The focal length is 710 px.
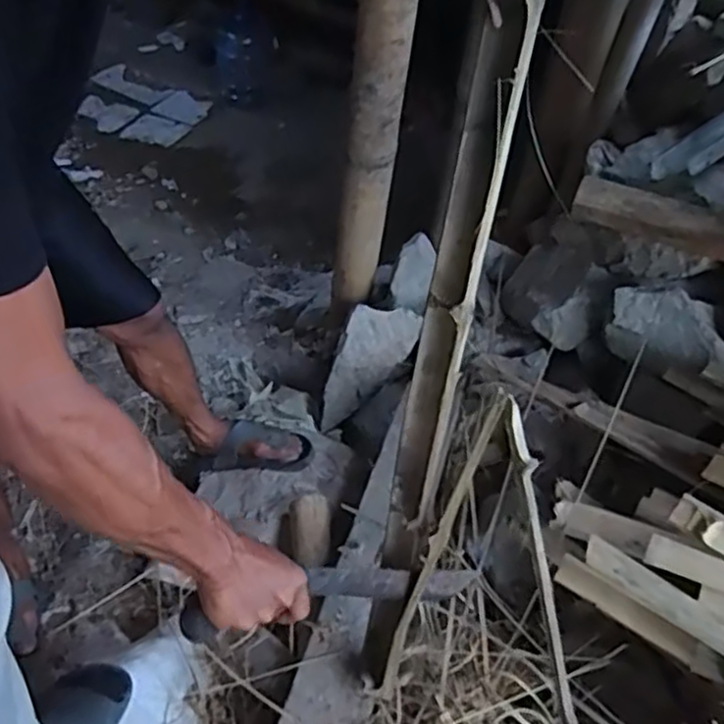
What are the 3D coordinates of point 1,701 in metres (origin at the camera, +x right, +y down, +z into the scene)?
(-0.353, 0.333, 0.692)

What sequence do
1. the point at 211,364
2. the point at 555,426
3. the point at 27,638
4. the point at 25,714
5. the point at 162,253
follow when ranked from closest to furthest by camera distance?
1. the point at 25,714
2. the point at 27,638
3. the point at 555,426
4. the point at 211,364
5. the point at 162,253

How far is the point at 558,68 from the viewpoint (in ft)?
5.037

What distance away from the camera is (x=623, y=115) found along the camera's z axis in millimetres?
1547

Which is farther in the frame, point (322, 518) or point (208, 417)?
point (208, 417)

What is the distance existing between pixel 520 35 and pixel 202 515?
506mm

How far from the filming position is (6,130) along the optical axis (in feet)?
2.413

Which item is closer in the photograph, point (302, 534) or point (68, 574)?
point (302, 534)

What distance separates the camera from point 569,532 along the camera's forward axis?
3.317 ft

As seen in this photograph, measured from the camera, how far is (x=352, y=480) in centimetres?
137.3

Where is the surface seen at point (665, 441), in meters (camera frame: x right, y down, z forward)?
(0.484, 0.127, 1.125)

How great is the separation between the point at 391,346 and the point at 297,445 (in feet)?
0.987

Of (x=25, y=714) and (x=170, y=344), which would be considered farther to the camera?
(x=170, y=344)

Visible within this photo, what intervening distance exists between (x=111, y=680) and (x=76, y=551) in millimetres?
478

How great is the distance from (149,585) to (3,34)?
0.970 meters

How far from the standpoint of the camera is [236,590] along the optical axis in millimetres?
693

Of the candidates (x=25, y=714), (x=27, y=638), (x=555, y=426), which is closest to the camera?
(x=25, y=714)

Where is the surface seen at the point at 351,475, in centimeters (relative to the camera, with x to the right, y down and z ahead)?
(-2.0, 22.1, 137.7)

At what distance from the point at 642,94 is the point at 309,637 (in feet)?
4.234

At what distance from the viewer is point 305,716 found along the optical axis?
94.6 centimetres

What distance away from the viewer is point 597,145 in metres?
1.567

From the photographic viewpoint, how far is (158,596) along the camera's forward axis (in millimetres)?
1272

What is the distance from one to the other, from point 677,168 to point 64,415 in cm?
104.7
